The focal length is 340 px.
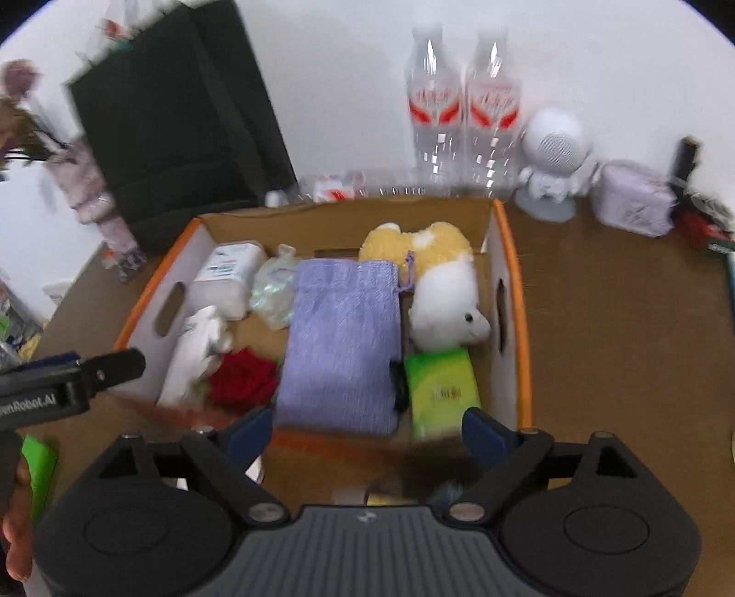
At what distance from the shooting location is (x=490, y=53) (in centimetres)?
24.9

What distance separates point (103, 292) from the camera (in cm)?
43.4

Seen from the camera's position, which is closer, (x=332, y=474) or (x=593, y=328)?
(x=332, y=474)

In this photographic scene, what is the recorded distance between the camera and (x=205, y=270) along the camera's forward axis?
328mm

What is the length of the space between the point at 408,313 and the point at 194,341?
0.196 m

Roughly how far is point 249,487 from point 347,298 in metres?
0.218

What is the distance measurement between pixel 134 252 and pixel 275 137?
0.313m

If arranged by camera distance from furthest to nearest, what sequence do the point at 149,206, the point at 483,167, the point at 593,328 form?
the point at 149,206
the point at 483,167
the point at 593,328

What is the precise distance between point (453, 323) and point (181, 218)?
1.250 ft

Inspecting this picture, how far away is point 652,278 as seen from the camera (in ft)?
0.936

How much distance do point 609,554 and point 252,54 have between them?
48.8 cm

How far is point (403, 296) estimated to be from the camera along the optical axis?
0.288 m

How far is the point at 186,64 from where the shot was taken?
0.738 feet

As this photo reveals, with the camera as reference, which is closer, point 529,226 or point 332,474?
point 332,474

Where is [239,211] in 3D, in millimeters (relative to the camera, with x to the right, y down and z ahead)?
(-143, -130, 340)

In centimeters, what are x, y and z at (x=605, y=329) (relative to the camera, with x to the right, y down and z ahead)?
(21.9, 0.0, 26.3)

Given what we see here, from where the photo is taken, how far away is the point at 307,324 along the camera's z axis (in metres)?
0.279

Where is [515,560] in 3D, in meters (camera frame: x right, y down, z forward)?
(0.023, 0.036, 0.041)

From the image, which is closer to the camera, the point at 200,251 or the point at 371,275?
the point at 371,275

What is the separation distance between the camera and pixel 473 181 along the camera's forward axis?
0.369 m

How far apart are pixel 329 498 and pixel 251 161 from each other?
0.355m

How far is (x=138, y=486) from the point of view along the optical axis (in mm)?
54

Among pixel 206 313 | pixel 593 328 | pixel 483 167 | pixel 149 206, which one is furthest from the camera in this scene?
pixel 149 206
